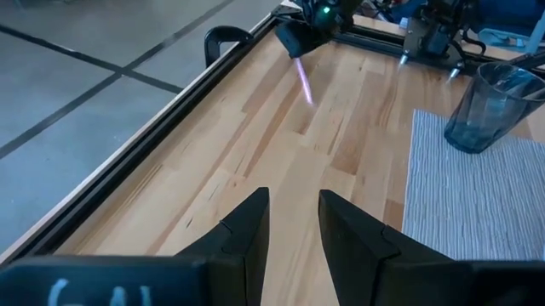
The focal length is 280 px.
To center the cup on the tool axis, the gripper moves 11 in to the right and 0 in up.
